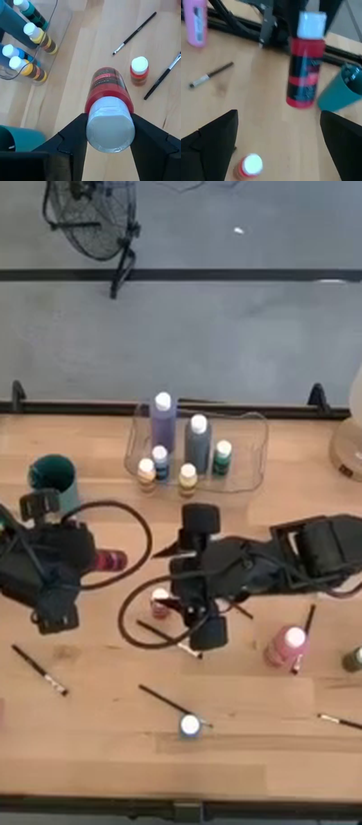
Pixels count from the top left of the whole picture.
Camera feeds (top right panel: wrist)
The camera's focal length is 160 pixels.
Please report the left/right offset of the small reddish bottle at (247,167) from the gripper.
left by 3.7 centimetres
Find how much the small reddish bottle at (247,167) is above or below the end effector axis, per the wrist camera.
down by 12.9 centimetres
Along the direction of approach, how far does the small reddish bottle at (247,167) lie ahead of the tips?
8.1 centimetres
